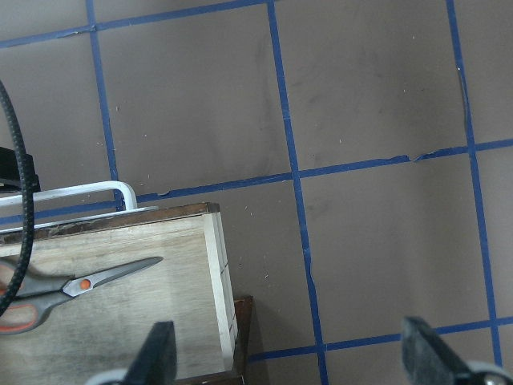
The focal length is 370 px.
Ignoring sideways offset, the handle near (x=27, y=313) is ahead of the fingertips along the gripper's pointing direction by two hundred thirteen millimetres.
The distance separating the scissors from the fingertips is three hundred twenty-one millimetres.
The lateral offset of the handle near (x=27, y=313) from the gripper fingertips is two hundred fifty-three millimetres to the left.
